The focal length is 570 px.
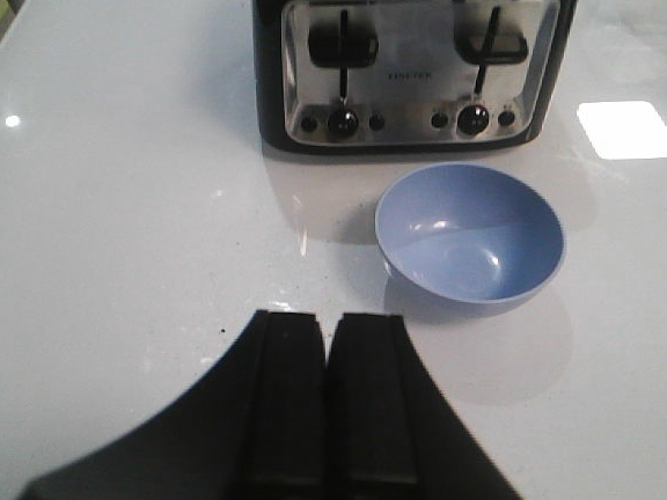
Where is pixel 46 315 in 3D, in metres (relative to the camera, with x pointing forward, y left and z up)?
(0.429, 0.214, -0.049)

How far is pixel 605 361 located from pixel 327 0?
32.4 centimetres

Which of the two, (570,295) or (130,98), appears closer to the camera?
(570,295)

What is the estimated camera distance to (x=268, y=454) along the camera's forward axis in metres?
0.078

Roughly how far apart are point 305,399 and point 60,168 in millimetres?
516

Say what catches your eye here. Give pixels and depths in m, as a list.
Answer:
- blue bowl (470,237): 0.466 m

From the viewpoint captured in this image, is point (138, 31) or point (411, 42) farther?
point (138, 31)

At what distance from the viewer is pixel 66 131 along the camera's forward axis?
0.563m

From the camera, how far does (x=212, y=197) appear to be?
505 mm

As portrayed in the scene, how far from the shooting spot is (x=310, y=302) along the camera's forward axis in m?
0.436

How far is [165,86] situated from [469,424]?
46.1 cm

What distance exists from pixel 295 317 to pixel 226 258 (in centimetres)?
35.6

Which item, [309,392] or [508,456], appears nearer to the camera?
[309,392]

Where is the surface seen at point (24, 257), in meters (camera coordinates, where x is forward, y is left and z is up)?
(0.463, 0.250, -0.006)

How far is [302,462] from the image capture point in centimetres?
7.7

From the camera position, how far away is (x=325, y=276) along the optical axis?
45.1 cm

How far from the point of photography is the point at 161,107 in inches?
23.10

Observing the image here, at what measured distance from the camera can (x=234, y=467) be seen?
7.1 cm
